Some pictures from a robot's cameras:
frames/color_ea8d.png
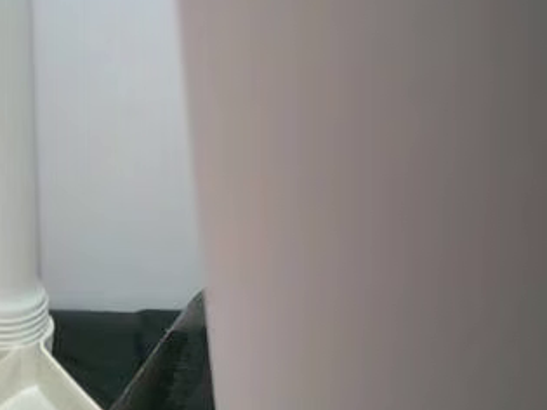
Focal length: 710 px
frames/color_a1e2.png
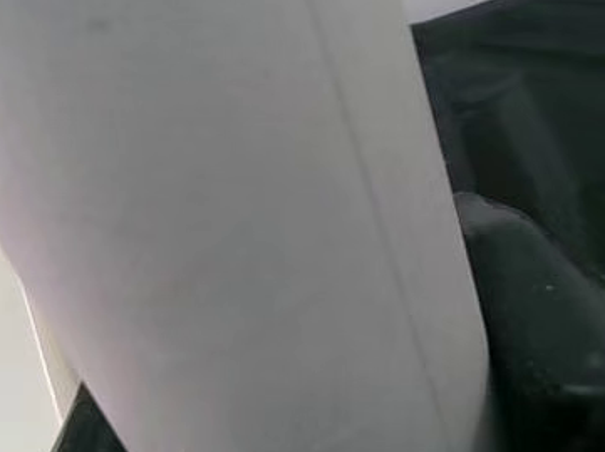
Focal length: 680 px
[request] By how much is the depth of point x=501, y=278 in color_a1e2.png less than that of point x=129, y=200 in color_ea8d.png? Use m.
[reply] 0.530
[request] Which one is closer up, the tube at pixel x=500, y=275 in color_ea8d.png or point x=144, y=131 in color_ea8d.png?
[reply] tube at pixel x=500, y=275 in color_ea8d.png
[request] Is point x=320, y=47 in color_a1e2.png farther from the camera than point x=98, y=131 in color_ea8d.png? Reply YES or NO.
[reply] NO
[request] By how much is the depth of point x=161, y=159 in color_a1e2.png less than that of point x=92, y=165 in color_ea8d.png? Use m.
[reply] 0.513
